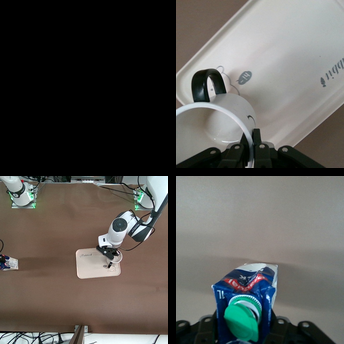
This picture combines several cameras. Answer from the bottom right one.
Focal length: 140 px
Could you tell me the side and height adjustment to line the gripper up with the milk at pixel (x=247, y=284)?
In its own frame, the gripper should go toward the milk at pixel (x=247, y=284) by 0.3 centimeters right and 4.0 centimeters up.
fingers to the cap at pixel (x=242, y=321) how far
Straight-line range from the fingertips to the cap at pixel (x=242, y=321): 5.9 centimeters.
